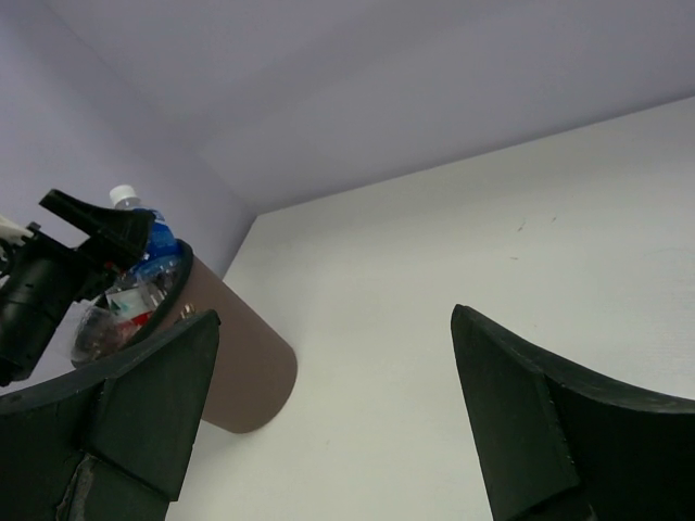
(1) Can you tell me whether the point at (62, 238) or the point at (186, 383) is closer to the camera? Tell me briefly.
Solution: The point at (186, 383).
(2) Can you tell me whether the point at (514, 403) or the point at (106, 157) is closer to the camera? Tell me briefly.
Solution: The point at (514, 403).
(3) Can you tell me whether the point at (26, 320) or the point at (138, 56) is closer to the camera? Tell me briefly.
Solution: The point at (26, 320).
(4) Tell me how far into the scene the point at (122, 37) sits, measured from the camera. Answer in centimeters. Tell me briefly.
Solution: 79.4 cm or so.
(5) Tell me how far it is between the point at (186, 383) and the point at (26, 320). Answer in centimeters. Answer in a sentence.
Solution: The distance is about 32.6 cm.
